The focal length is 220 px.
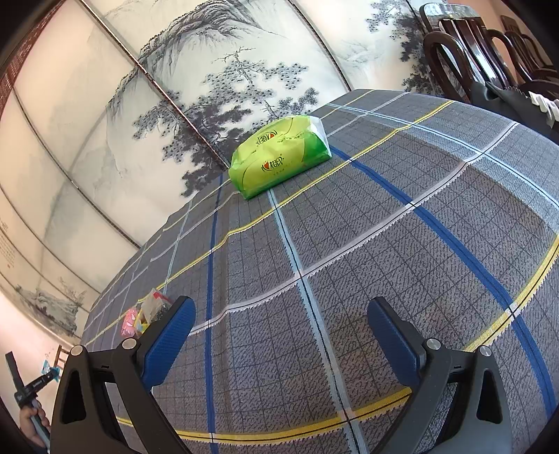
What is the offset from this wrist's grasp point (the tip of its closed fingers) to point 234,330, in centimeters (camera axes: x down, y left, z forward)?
(4.0, 3.8, 3.0)

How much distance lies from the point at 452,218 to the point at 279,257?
0.147 m

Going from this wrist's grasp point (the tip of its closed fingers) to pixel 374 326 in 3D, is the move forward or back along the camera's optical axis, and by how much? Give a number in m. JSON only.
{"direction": "back", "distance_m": 0.038}

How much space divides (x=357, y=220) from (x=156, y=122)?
633 millimetres

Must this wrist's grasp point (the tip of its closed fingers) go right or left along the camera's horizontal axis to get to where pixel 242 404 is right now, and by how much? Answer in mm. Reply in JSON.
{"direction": "left", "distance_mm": 27}

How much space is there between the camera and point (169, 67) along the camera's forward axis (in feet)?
1.329

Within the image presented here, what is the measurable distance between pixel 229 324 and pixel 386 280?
4.98 inches

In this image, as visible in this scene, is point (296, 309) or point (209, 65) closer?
point (296, 309)

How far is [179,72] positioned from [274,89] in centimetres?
29.1

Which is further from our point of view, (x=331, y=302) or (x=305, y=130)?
(x=305, y=130)

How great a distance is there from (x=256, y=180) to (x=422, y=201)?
20.3cm

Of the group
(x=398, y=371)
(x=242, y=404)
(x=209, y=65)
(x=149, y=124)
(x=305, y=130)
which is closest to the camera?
(x=398, y=371)

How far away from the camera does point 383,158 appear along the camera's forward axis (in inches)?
7.81

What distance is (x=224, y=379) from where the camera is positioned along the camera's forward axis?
0.437 ft

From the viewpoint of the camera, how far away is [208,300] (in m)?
0.209

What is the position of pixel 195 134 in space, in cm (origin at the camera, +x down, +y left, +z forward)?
(-30.2, 25.3, 55.0)

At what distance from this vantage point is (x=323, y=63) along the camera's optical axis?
1.688 ft

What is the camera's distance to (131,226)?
2.228 feet

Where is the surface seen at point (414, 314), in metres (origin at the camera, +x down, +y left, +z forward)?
(0.043, -0.074, 0.097)

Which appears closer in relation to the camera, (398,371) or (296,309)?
(398,371)

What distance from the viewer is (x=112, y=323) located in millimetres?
353

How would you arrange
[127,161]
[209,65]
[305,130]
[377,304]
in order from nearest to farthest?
1. [377,304]
2. [305,130]
3. [209,65]
4. [127,161]

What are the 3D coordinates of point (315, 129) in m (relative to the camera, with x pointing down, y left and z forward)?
(-0.129, -0.042, 0.236)

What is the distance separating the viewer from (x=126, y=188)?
59.2 cm

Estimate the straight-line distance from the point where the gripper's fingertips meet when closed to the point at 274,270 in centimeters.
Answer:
5.6

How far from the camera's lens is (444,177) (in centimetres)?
13.6

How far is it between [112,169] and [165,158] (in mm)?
213
